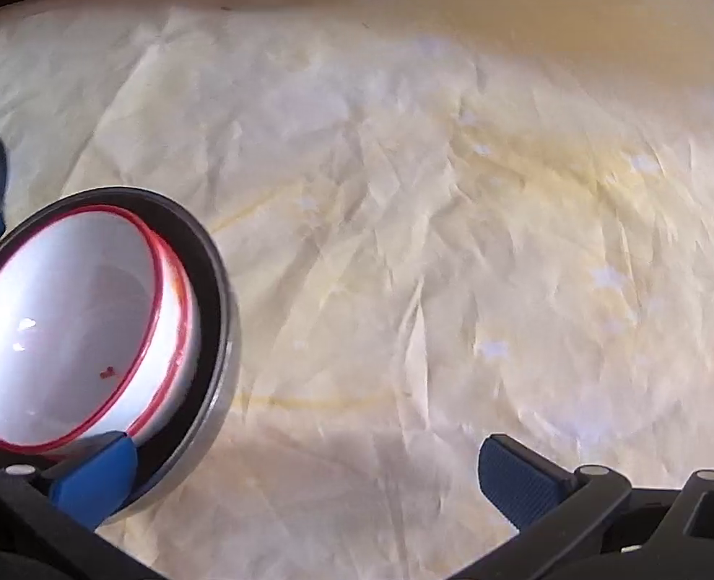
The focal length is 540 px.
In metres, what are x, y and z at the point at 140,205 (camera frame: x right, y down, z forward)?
(-0.077, -0.031, 0.178)

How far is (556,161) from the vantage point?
22.6 cm

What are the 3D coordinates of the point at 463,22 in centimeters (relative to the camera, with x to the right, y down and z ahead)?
(6.2, -15.0, 26.9)

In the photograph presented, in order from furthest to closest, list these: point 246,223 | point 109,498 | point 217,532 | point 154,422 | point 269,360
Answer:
point 246,223
point 269,360
point 217,532
point 154,422
point 109,498

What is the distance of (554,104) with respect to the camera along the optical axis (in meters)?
0.243

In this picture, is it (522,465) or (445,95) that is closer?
(522,465)

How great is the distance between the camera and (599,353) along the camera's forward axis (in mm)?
185

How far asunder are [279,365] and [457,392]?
2.61 inches

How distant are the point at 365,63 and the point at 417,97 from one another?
0.129ft

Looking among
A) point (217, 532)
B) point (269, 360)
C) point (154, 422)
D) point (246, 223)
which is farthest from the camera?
point (246, 223)

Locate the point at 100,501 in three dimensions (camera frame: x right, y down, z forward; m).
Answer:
(-0.053, 0.045, 0.097)

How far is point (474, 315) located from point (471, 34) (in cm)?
16.8

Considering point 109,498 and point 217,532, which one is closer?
point 109,498

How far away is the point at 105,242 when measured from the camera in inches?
5.98

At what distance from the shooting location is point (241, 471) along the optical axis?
178 millimetres

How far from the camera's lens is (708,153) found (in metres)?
0.222

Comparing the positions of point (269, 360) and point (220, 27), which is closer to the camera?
point (269, 360)

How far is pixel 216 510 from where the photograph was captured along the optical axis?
170mm

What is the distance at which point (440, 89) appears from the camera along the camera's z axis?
25.5 centimetres

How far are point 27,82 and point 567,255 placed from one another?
36.5cm

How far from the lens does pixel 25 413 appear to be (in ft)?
0.445

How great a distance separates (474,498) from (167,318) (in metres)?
0.112

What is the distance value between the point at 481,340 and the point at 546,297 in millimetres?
32
